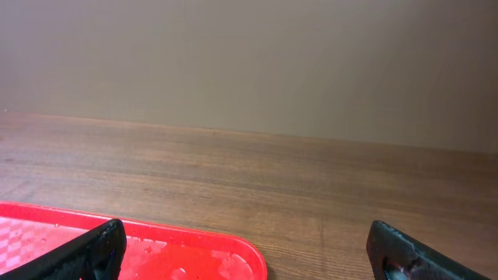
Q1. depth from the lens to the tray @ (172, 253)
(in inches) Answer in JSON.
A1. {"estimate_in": 11.7}

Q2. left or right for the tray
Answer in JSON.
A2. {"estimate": "left"}

